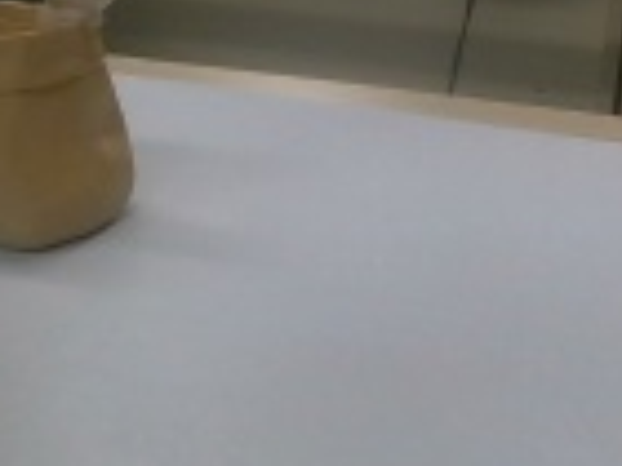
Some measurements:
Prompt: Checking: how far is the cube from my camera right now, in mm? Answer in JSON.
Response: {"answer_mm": null}

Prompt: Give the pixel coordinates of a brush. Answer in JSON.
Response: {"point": null}

